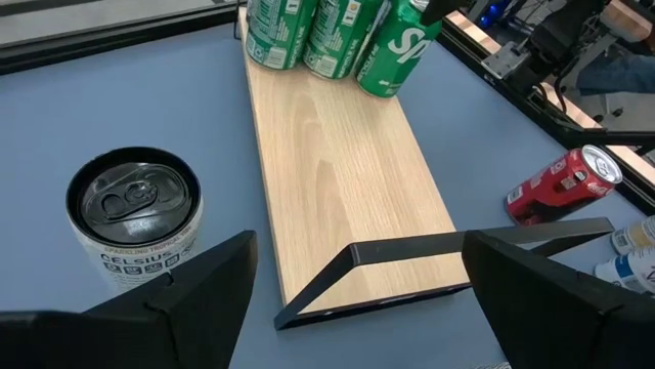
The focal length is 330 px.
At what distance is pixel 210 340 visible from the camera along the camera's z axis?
0.07 metres

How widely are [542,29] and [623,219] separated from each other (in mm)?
353

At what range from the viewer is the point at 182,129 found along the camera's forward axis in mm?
352

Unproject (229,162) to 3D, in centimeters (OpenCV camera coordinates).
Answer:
(-10.7, -2.7, 35.2)

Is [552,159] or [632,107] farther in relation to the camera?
[632,107]

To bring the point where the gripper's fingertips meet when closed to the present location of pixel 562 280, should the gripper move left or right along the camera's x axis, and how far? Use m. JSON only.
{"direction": "right", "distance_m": 0.039}

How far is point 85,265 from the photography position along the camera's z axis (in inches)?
9.97

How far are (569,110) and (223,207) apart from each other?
707 mm

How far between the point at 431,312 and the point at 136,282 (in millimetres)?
283

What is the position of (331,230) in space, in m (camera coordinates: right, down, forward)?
(0.001, 0.038, 0.301)

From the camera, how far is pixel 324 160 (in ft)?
1.13

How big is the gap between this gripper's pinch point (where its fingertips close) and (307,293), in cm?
10.4

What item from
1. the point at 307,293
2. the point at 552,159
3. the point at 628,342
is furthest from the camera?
the point at 552,159

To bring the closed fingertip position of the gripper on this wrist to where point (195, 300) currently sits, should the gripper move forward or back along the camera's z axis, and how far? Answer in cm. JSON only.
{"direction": "back", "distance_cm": 4.2}

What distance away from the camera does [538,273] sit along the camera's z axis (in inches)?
2.88

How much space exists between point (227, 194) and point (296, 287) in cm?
12.7

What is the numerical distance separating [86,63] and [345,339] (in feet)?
1.28

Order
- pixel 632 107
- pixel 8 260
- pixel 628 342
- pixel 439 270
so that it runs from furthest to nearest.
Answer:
pixel 632 107
pixel 439 270
pixel 8 260
pixel 628 342

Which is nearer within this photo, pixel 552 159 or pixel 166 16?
pixel 166 16

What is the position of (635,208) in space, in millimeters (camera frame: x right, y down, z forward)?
(555, 37, 598)

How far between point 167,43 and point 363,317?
39.7 cm

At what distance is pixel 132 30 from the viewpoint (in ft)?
1.26

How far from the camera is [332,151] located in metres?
0.35

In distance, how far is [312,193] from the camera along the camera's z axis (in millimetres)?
316

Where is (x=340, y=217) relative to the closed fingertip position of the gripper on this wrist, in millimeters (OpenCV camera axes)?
(-1, 9, 203)

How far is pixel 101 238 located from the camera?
14.0 cm
